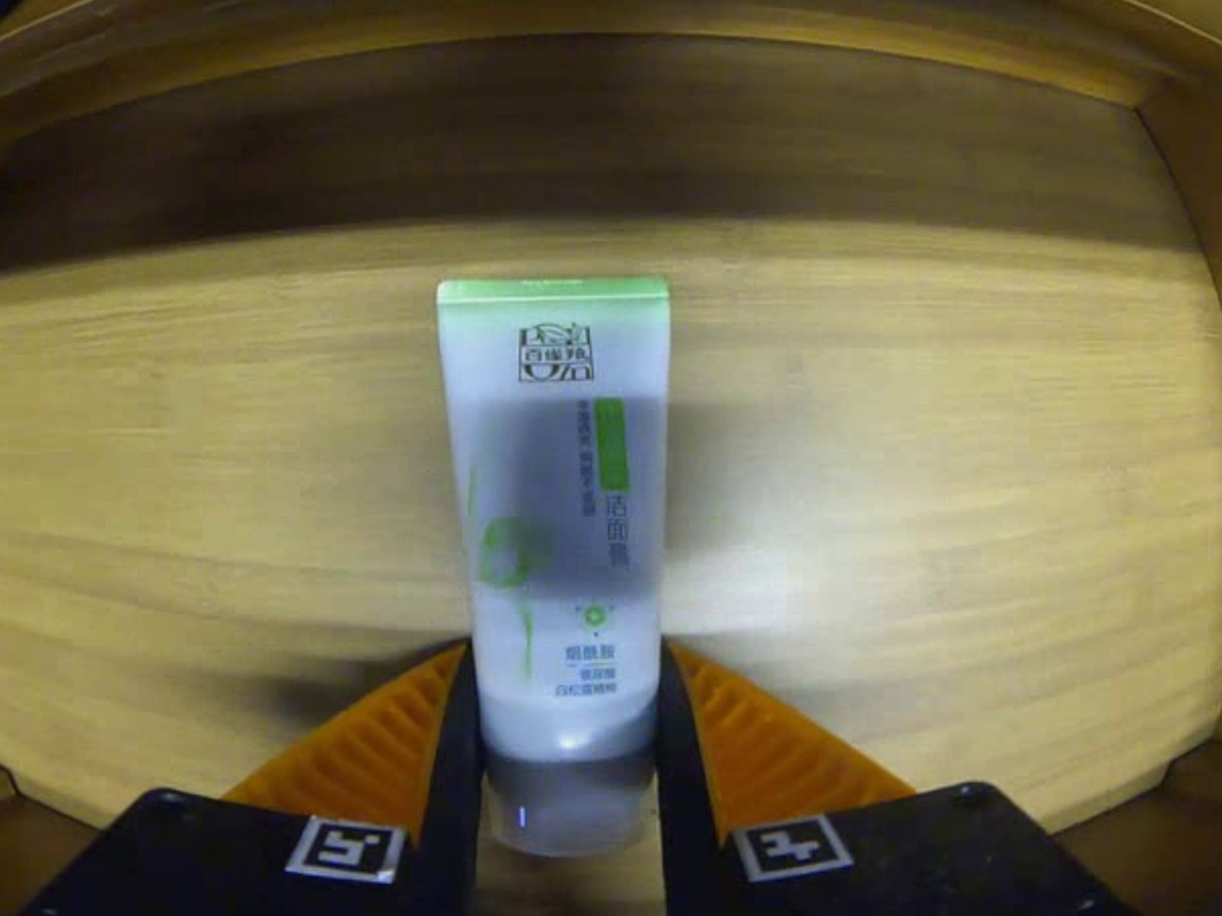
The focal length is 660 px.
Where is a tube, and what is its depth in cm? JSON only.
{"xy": [554, 536], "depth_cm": 11.4}
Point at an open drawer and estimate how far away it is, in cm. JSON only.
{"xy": [927, 452], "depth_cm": 15.5}
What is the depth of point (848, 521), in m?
0.153
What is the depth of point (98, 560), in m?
0.157
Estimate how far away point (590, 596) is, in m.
0.115
